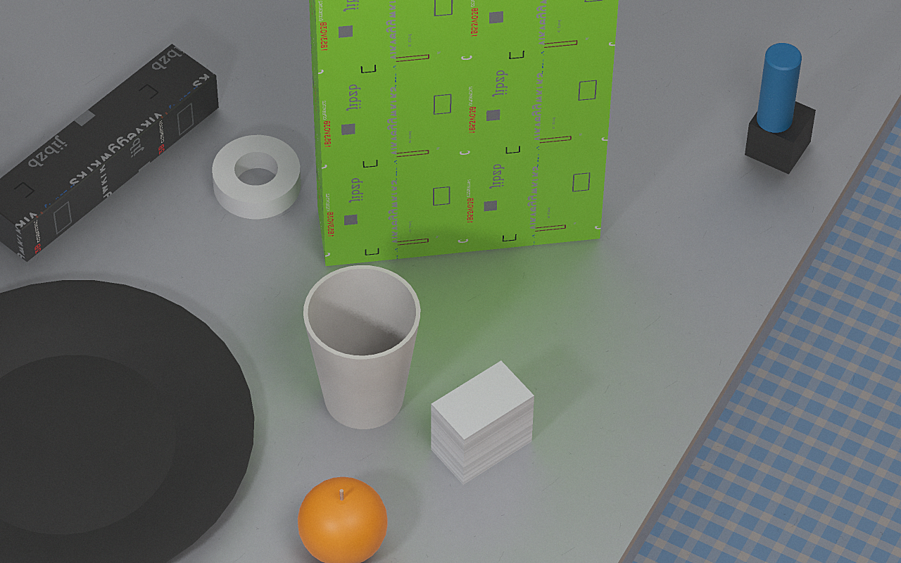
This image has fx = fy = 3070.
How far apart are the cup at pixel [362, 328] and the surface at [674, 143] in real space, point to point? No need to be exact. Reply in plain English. I get 0.3 m.
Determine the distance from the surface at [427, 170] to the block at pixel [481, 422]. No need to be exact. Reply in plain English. Around 0.2 m, point to point.
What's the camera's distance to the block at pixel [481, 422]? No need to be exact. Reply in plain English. 2.1 m or so.
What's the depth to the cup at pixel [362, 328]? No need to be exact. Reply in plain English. That's 2.1 m.
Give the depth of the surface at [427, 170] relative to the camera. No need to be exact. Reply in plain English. I'd say 2.2 m.
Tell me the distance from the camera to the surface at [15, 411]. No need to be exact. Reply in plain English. About 2.1 m from the camera.
